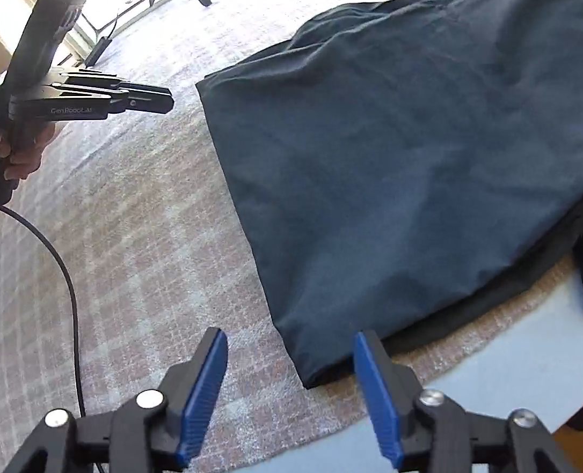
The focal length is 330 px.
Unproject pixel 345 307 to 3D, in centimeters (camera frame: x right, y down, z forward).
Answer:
(3.0, 3.9, 17.9)

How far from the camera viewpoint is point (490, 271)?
16.0cm

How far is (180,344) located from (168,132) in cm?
19.7

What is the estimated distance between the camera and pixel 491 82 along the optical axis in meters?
0.19

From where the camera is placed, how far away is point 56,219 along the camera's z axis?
0.30 m

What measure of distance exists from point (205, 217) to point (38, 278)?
215 mm

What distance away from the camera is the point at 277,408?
0.17 m

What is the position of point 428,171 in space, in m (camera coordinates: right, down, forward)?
(0.086, -0.042, 0.195)

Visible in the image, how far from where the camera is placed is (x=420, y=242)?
17.8cm

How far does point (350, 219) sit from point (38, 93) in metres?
0.26

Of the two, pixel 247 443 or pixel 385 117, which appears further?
pixel 385 117

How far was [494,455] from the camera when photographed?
0.191 feet

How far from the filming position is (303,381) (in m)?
0.17

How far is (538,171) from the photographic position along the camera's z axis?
17.2cm

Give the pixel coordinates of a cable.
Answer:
(68, 288)

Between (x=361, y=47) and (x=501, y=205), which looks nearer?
(x=501, y=205)

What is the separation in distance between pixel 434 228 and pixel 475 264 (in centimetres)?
3.2

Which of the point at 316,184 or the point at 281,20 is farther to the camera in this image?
the point at 281,20
